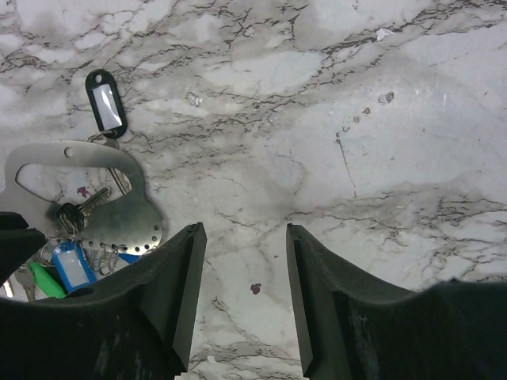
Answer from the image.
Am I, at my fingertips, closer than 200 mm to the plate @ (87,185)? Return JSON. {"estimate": true}
